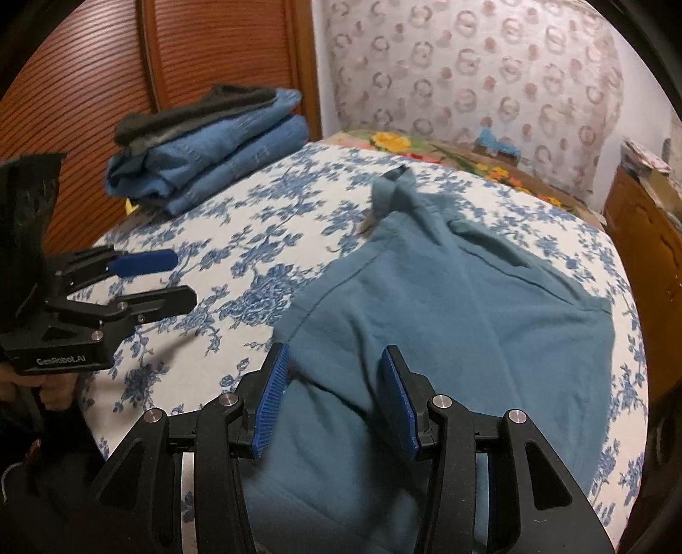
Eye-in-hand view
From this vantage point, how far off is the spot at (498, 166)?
Close to 101.2 centimetres.

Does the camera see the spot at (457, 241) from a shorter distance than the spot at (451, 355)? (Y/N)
N.

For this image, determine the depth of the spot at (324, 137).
It's about 216.5 centimetres away.

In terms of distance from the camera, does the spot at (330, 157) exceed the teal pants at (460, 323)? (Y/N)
Y.

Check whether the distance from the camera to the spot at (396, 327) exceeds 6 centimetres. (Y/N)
Y.

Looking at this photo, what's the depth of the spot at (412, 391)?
About 8.2 centimetres.

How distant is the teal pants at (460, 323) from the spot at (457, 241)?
It's about 10.4 centimetres.

